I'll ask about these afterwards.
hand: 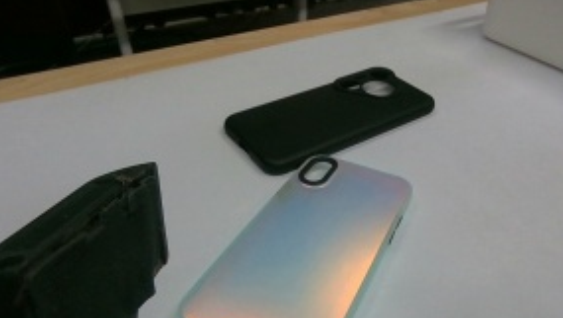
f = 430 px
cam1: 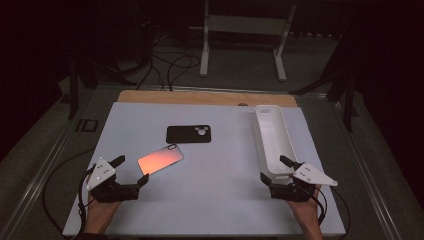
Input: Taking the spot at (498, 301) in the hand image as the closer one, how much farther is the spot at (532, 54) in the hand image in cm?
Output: 22.3 cm
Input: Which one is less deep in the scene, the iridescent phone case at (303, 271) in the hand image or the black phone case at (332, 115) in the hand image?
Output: the iridescent phone case
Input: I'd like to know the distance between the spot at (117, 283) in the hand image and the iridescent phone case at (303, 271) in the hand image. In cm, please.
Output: 15.3 cm
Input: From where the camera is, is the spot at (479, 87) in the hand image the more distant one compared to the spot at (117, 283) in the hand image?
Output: yes
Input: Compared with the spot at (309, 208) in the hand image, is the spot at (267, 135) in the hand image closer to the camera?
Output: no
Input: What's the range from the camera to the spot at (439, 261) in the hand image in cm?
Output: 22.6 cm
